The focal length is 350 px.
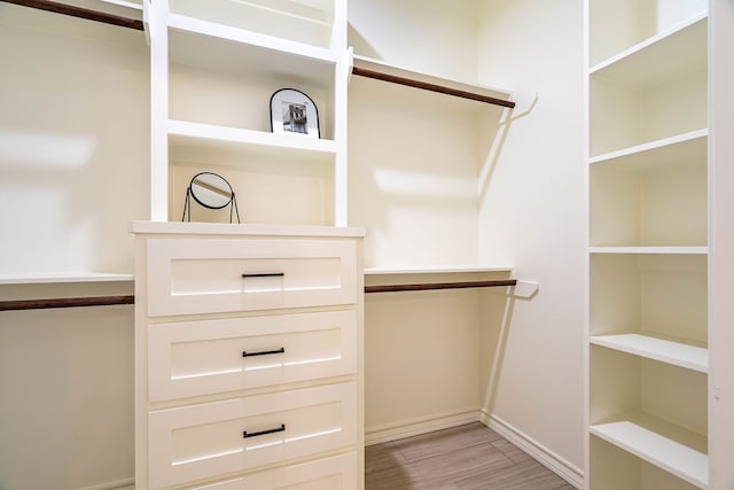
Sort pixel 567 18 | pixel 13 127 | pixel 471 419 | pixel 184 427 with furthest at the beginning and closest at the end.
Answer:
pixel 471 419
pixel 567 18
pixel 13 127
pixel 184 427

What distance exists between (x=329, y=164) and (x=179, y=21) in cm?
73

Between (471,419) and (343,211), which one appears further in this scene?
(471,419)

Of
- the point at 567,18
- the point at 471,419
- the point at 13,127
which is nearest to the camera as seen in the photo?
the point at 13,127

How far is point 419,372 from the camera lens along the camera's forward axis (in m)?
1.91

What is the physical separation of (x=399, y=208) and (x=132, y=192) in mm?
1218

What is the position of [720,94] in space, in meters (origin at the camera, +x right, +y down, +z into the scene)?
(0.83, -0.35, 0.81)

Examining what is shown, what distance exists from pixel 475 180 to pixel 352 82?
0.91 m

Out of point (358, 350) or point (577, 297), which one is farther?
point (577, 297)

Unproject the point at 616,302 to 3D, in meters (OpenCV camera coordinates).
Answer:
(0.89, 0.21, 1.24)

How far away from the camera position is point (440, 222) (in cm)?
197

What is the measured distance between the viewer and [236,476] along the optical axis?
1082 millimetres

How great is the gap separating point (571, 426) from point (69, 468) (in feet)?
6.64

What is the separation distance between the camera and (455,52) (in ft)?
6.56

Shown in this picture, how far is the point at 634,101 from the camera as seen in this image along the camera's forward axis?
1264 millimetres

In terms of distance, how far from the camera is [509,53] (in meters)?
1.83

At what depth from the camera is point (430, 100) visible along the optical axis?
1.88 metres

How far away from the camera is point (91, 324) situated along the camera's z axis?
1.33 meters

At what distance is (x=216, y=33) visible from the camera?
123 centimetres

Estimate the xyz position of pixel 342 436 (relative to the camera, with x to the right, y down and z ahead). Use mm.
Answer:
(-86, 666, 1202)

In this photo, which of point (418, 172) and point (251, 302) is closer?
point (251, 302)

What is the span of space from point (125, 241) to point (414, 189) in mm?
1361

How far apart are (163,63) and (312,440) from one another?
1370 mm
